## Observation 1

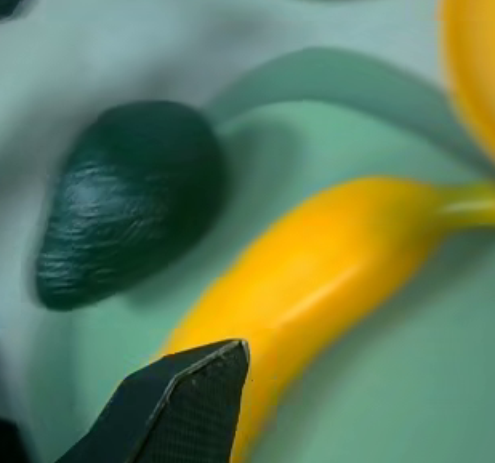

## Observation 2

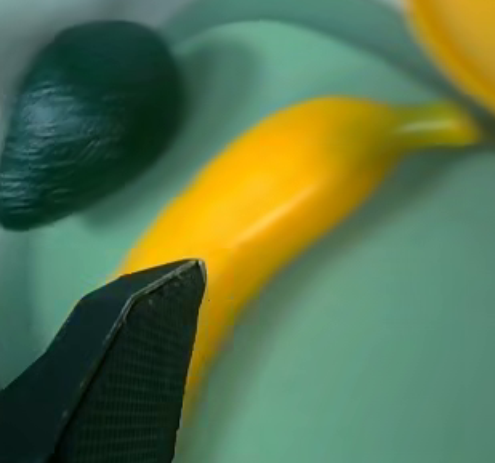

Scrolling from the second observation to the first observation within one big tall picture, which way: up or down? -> up
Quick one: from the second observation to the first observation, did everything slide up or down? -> down
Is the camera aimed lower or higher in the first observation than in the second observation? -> higher
